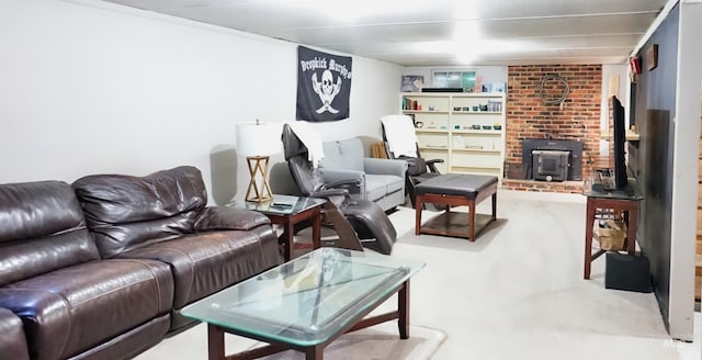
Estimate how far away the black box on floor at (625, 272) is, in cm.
383.6
